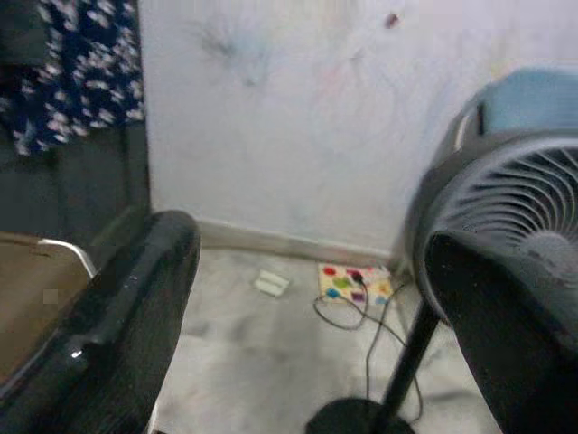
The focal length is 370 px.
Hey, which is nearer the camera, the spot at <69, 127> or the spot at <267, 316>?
spot at <69, 127>
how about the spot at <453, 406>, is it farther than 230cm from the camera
no
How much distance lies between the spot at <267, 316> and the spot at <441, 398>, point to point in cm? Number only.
53.1
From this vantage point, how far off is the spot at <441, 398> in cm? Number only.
99.0
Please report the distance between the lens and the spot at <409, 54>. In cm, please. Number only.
107.8
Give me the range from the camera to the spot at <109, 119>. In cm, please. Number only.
91.6
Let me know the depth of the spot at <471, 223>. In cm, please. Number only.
40.3
